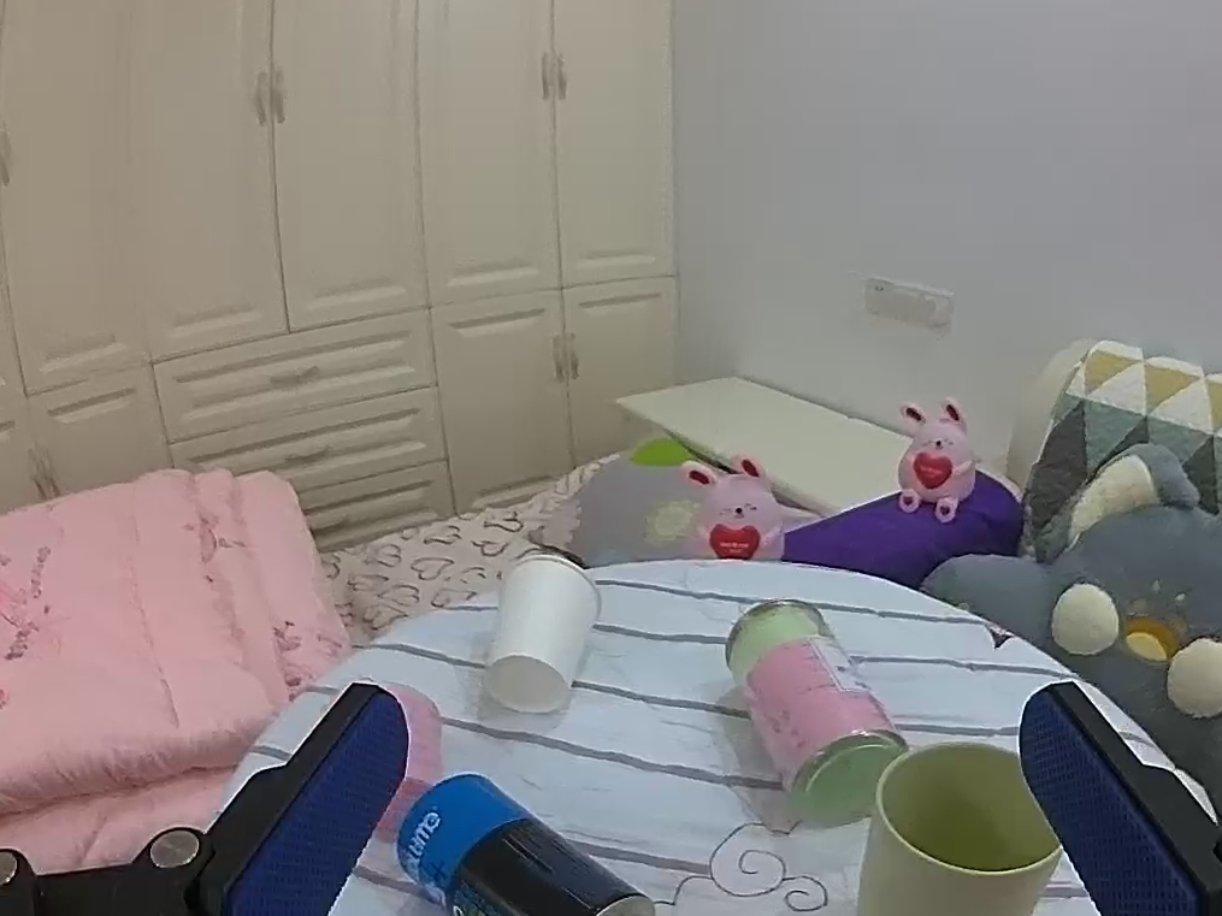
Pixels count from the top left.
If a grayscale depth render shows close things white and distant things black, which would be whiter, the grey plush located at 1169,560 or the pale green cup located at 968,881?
The pale green cup.

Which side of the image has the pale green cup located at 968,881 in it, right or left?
Right.

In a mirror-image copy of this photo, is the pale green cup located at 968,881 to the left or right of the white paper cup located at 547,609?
Left.

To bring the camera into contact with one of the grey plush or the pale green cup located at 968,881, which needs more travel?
The grey plush.

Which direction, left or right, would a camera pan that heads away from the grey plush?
Left.

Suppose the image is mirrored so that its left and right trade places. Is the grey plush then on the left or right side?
Left.

